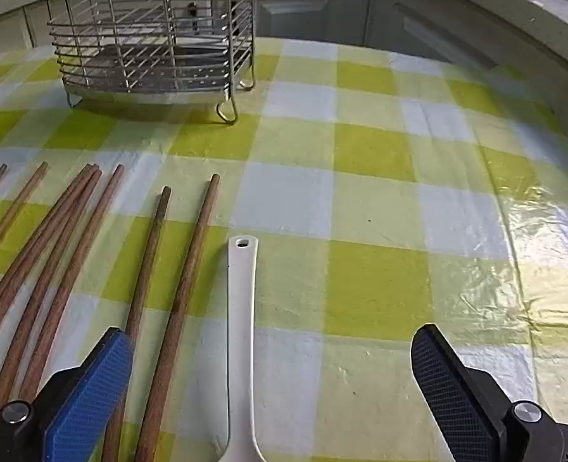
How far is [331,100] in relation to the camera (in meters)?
0.310

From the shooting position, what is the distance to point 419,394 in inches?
6.22

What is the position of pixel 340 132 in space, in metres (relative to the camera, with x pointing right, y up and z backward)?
(0.042, 0.072, -0.280)

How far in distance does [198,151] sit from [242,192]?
0.051 m

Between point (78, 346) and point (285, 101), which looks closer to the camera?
point (78, 346)

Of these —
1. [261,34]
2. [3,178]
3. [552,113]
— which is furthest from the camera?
[261,34]

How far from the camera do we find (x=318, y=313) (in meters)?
0.184

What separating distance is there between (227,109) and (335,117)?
8.5 cm

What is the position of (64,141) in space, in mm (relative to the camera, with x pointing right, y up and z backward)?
(-172, 71, -268)

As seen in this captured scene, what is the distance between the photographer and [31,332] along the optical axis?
16.3 centimetres

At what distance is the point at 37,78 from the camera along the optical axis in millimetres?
345

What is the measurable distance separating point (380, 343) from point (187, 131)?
0.198 metres

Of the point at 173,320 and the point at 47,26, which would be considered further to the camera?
the point at 47,26

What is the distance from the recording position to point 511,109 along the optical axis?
331mm

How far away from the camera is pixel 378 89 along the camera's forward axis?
0.327 meters

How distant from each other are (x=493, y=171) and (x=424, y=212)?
0.085m

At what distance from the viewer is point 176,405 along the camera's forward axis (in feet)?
0.496

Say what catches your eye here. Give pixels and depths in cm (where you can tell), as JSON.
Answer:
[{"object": "steel wire utensil rack", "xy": [156, 33]}, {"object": "chopsticks", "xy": [181, 299], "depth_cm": 18.1}]
